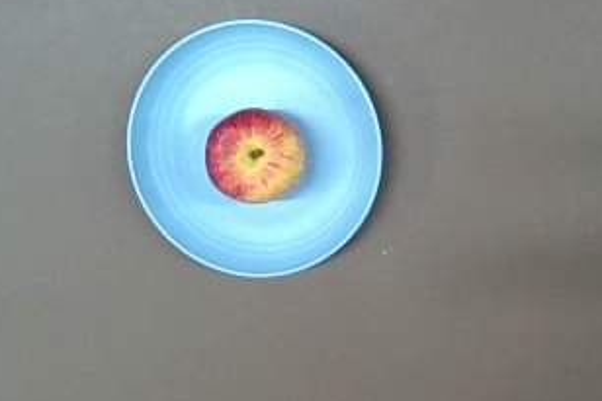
- The blue plate at column 239, row 65 or the apple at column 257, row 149, which one is longer in real life?
- the blue plate
- Camera directions only: what left/right, up/down and forward/back move takes the apple at column 257, row 149 to the blue plate at column 239, row 65?
- 2.3 centimeters to the left; 7.0 centimeters up; 4.7 centimeters forward
